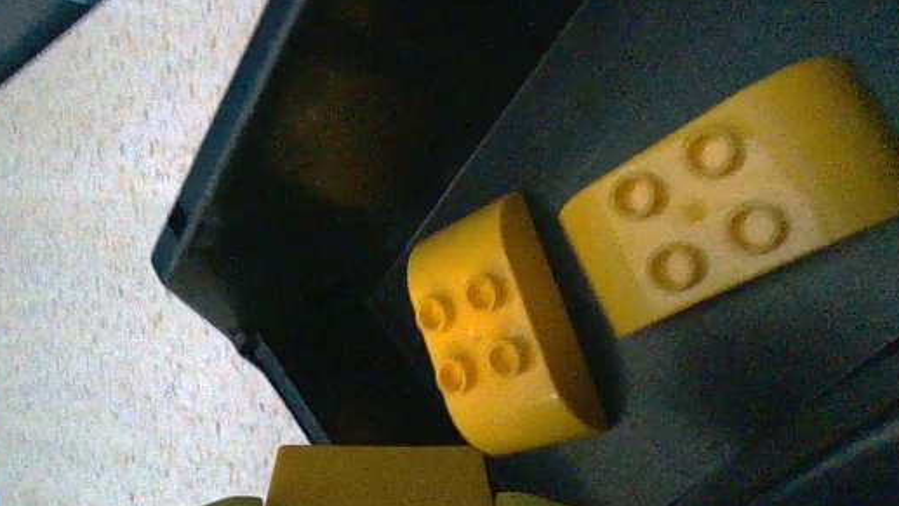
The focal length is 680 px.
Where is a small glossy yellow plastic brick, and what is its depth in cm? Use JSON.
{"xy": [792, 167], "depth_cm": 12.0}
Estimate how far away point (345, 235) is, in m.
0.19
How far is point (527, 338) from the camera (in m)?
0.16
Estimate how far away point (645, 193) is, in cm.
13.7
